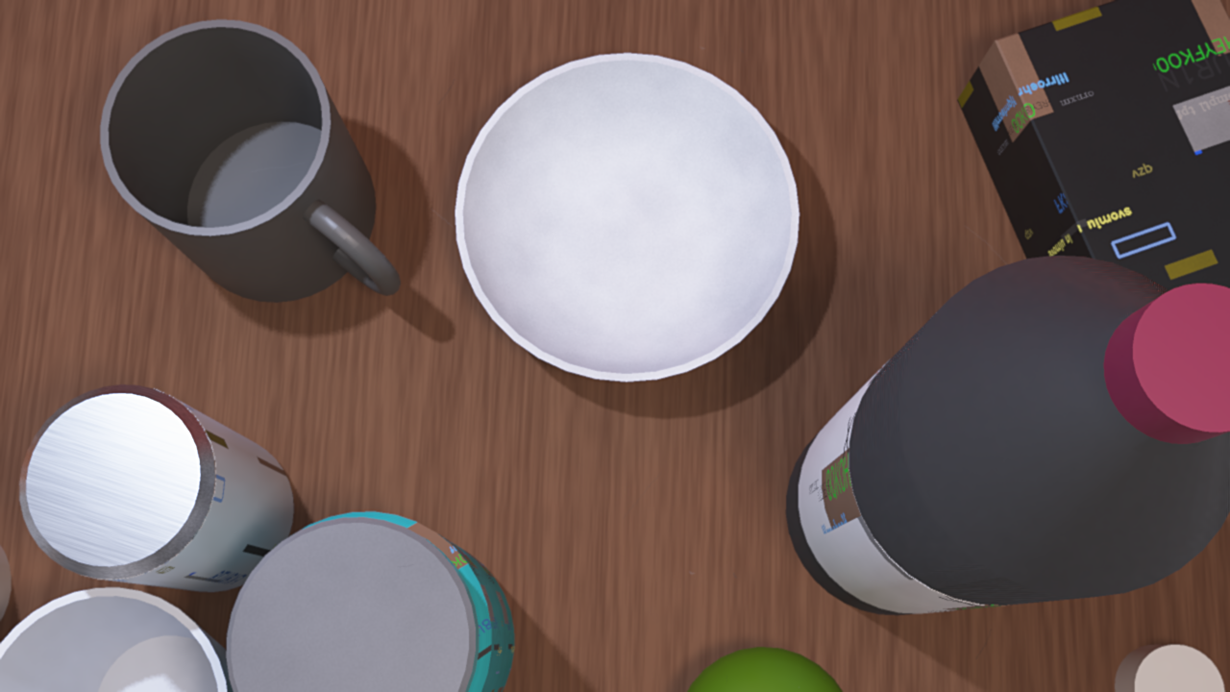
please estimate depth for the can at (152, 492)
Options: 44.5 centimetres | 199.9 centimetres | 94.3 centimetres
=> 44.5 centimetres
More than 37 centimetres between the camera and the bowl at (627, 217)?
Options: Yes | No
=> Yes
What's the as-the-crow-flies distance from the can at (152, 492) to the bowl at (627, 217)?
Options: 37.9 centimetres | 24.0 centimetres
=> 24.0 centimetres
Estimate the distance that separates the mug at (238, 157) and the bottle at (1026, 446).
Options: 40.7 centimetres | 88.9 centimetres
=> 40.7 centimetres
